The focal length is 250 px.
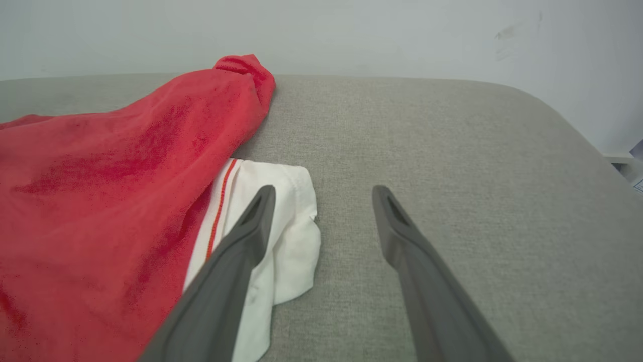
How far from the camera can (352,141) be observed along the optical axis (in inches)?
9.59

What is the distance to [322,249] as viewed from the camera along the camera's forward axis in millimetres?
168

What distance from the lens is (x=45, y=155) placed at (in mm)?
184

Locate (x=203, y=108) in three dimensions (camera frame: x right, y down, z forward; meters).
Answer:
(-0.112, -0.066, 0.234)

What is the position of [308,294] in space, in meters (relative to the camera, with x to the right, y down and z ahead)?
(-0.007, 0.072, 0.149)

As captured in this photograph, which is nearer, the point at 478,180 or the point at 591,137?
the point at 478,180

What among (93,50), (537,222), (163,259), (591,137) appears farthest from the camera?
(591,137)

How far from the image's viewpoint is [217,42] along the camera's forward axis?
1.721 feet

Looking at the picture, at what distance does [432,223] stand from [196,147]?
20.6 centimetres

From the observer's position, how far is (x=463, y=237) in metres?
0.176

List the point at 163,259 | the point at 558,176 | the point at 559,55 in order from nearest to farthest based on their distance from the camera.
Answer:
the point at 163,259
the point at 558,176
the point at 559,55

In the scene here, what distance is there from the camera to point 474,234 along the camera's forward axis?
178 millimetres

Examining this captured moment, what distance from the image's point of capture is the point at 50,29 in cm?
52.2

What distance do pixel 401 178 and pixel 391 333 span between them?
0.119m

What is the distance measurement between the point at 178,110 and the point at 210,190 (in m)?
0.095

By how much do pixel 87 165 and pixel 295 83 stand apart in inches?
9.89

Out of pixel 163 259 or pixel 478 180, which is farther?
pixel 478 180

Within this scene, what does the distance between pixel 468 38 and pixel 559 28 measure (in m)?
0.174

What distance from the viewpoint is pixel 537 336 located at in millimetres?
135

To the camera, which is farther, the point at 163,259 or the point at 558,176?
the point at 558,176

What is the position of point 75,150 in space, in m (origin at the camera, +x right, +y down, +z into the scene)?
(-0.198, -0.022, 0.191)

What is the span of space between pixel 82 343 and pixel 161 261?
0.057m

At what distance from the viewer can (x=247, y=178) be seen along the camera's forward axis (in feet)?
0.594
